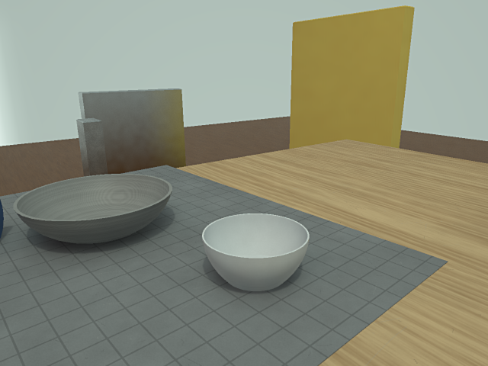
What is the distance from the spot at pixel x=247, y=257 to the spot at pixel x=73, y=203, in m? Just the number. 0.265
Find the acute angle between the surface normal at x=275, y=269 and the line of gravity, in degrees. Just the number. 74
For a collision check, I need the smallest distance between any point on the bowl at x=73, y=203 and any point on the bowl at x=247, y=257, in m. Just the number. 0.068
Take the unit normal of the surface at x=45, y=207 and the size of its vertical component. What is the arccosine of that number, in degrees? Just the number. 50
